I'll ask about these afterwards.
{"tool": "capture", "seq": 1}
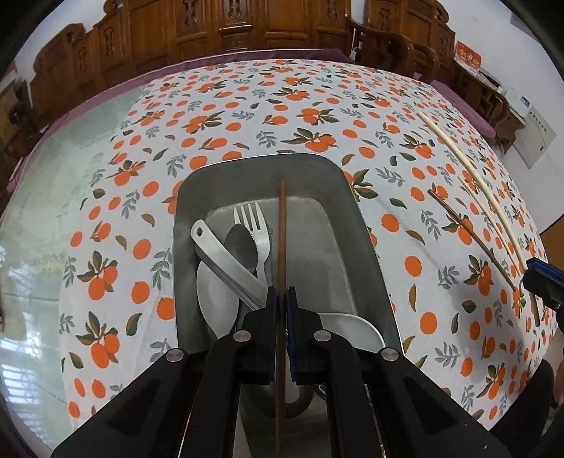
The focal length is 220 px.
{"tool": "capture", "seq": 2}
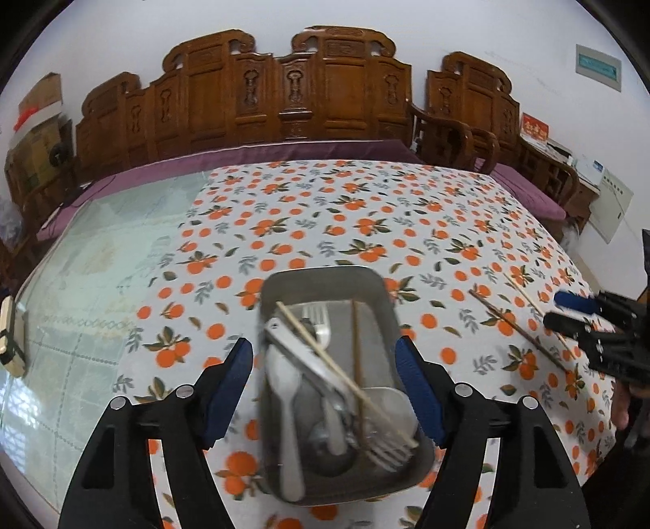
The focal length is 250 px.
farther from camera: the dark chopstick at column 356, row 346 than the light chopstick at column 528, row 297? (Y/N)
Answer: N
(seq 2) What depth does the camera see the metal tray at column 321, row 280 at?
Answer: Around 10.4 inches.
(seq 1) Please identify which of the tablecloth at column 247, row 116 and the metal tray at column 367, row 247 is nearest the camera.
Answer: The metal tray, I think.
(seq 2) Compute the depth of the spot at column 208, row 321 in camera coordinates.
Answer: I'd estimate 10.5 inches.
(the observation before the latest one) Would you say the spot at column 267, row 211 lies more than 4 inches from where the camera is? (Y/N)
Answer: Y
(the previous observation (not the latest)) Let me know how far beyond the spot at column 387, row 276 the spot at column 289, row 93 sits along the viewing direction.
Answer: Roughly 5.3 inches.
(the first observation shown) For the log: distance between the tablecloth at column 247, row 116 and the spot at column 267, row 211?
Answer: Roughly 6.7 inches in a straight line.
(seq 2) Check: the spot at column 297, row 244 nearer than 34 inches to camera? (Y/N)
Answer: Y
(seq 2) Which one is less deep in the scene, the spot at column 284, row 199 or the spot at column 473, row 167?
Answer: It looks like the spot at column 284, row 199 is nearer.
